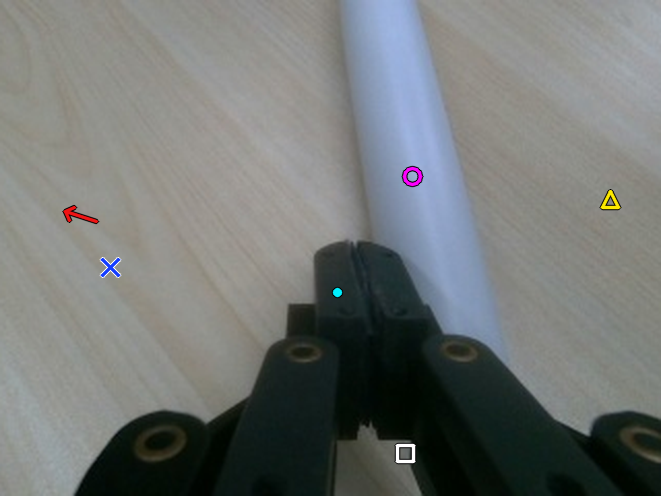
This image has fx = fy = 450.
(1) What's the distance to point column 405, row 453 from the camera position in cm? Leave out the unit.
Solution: 10.8
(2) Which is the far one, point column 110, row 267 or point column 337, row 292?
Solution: point column 110, row 267
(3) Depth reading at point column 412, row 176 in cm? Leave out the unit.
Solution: 12.5
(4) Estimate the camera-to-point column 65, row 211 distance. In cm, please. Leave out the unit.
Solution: 13.5
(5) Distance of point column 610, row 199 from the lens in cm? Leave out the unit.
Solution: 13.7
